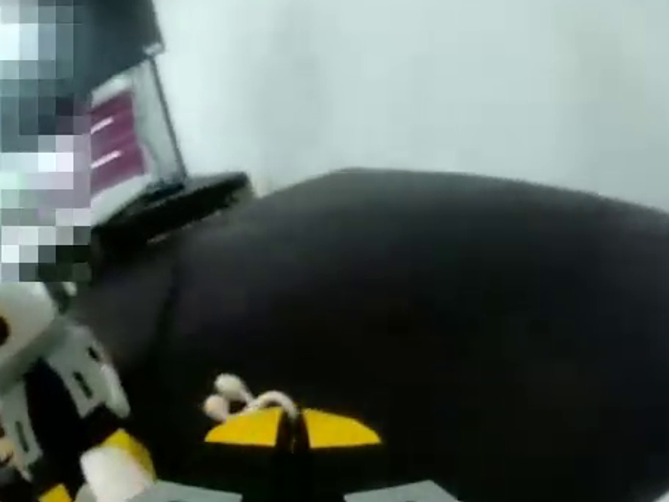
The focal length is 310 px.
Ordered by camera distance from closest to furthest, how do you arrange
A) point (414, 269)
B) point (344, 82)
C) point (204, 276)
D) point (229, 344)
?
1. point (229, 344)
2. point (414, 269)
3. point (204, 276)
4. point (344, 82)

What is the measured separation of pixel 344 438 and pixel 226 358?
5.84 inches

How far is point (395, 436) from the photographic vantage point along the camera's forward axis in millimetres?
127

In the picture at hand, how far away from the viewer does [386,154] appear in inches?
26.92

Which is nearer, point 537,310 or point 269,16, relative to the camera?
point 537,310

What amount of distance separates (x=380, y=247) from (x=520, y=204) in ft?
0.692

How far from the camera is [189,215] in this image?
45.95 inches

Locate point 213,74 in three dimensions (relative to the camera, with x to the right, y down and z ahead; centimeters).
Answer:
(-48.1, -75.6, 108.2)

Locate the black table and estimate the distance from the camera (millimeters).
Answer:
(484,325), 184 millimeters

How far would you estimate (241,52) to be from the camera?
872 mm

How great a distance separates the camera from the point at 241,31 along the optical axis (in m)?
0.813

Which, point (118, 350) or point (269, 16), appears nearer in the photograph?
point (118, 350)

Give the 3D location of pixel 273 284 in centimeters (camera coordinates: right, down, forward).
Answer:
(-5.9, 3.2, 29.5)

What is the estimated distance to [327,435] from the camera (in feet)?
0.274

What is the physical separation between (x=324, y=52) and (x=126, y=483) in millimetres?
815

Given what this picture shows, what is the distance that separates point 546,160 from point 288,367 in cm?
48.7

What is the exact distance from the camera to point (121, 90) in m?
0.505

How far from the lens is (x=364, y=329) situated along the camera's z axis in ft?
0.682

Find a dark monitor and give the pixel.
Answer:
[118, 13]
